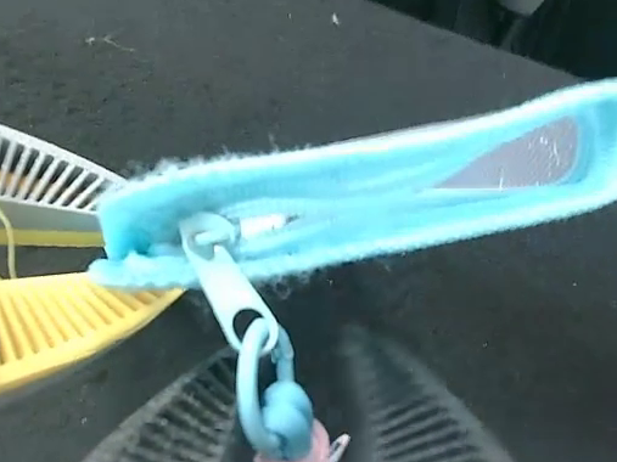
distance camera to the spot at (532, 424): 23 centimetres.
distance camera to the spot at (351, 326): 26 centimetres.
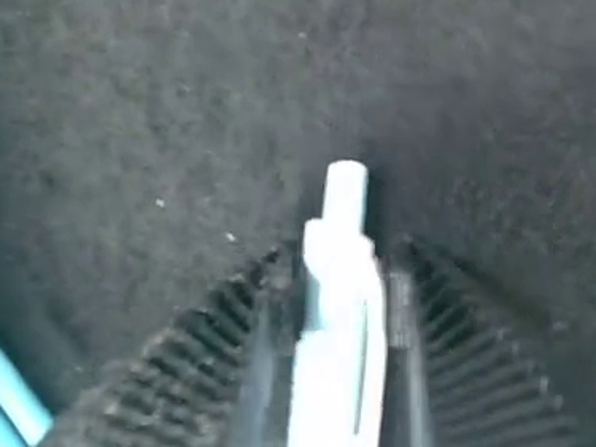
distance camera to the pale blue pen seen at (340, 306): 12 centimetres.
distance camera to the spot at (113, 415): 9 centimetres.
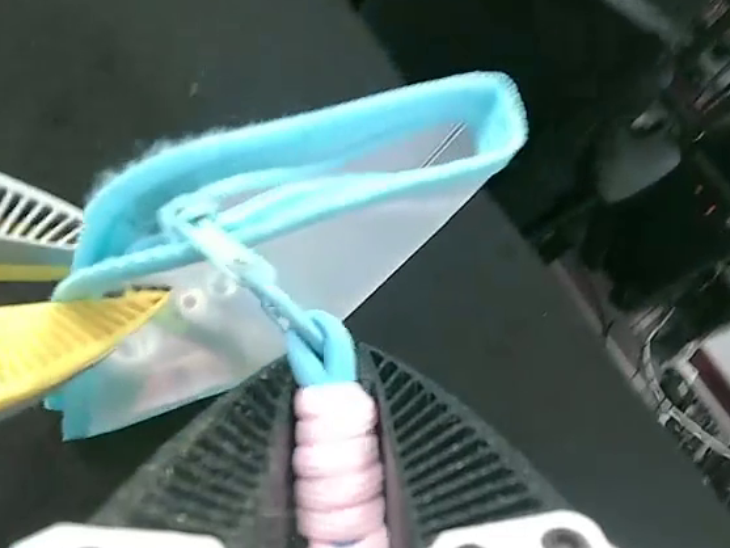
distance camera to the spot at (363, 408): 11 centimetres.
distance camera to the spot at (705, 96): 102 centimetres.
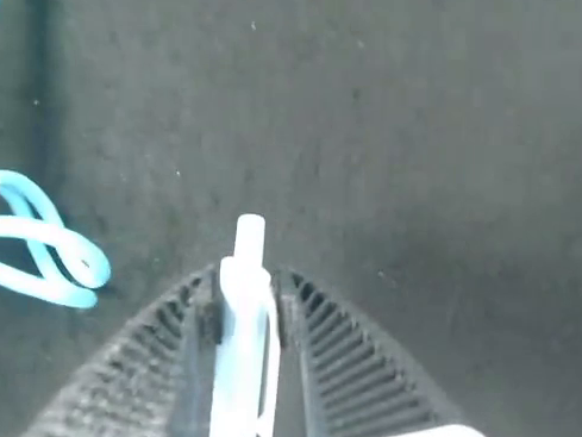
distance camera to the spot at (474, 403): 19 centimetres.
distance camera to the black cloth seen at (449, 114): 22 centimetres.
